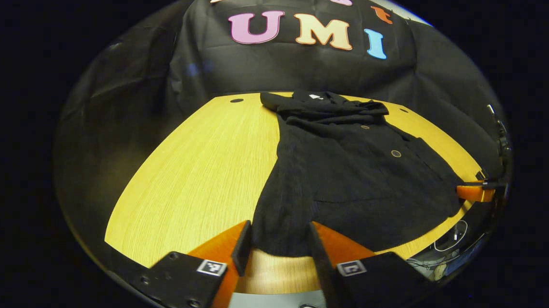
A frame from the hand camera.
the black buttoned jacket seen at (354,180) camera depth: 0.181 m
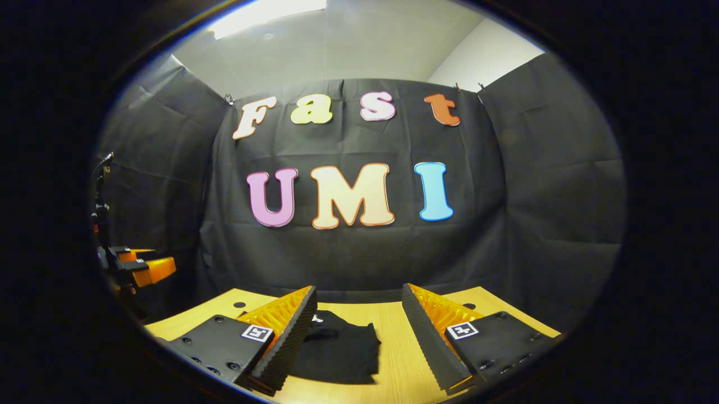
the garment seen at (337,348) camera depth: 0.347 m
